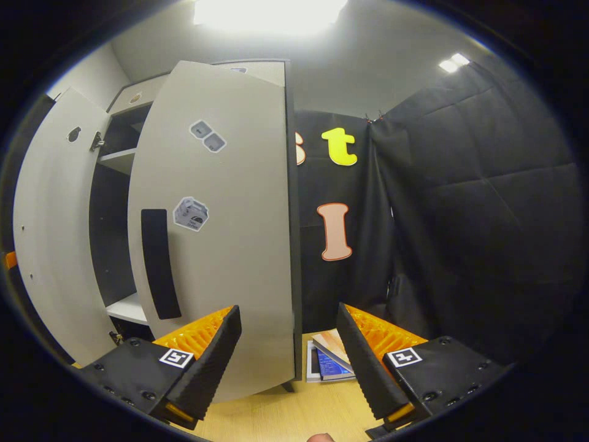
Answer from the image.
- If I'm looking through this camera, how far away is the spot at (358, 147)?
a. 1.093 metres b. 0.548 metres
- a
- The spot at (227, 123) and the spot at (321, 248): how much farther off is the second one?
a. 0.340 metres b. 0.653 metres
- b
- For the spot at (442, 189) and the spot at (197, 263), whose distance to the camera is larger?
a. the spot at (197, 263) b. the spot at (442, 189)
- b
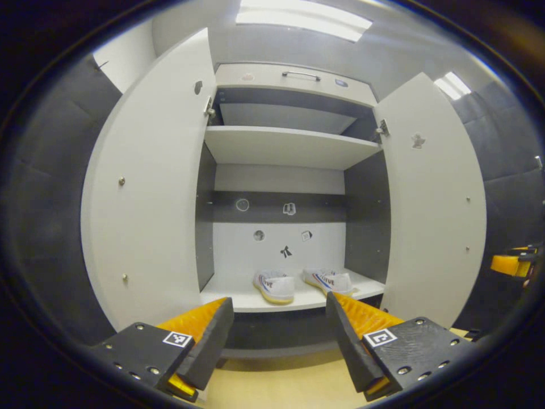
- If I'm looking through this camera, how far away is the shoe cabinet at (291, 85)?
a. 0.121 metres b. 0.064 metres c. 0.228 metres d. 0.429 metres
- d
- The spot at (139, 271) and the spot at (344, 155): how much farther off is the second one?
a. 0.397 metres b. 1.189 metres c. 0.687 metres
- a
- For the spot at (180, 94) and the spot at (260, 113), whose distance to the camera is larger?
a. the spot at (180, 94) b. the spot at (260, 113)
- b
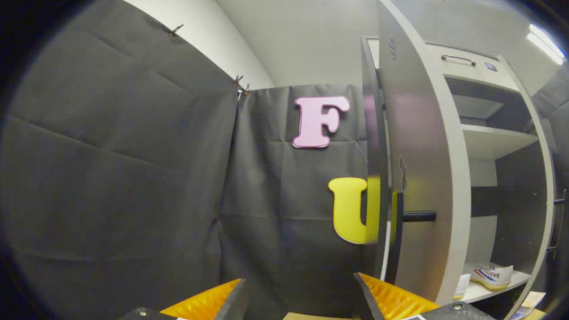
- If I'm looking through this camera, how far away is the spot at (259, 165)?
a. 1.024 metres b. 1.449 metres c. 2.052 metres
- a
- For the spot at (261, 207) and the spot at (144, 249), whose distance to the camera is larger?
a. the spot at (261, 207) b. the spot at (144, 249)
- a
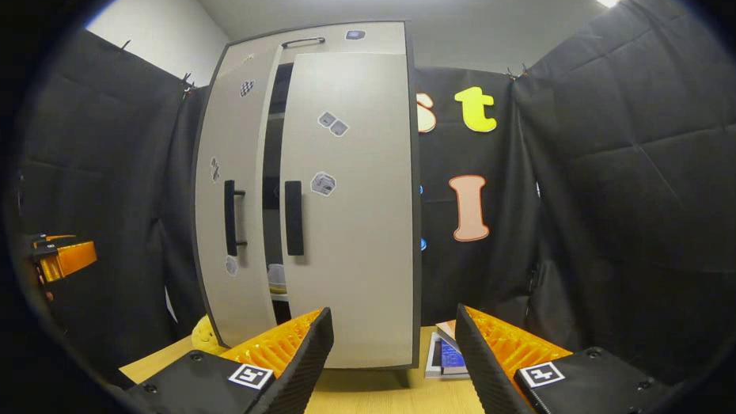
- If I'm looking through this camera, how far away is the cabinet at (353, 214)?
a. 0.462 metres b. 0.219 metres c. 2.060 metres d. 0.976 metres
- a
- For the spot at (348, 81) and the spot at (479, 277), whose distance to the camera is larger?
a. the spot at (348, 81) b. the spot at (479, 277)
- b
